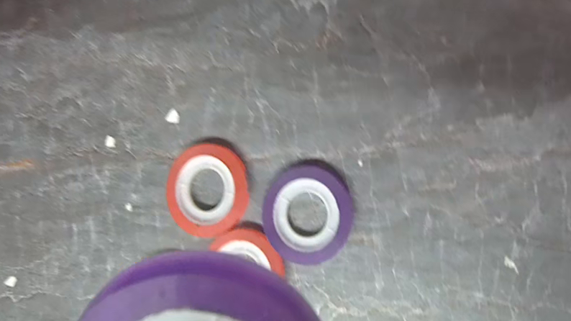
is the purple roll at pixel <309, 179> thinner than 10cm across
yes

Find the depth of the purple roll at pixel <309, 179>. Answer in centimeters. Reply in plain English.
The depth is 29.0cm.

